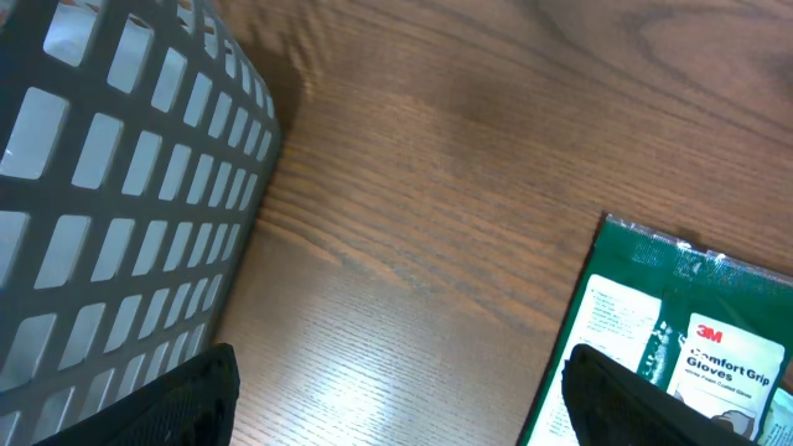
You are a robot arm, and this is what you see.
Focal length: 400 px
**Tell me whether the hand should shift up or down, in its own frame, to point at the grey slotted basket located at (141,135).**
up

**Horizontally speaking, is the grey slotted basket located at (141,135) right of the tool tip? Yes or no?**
no

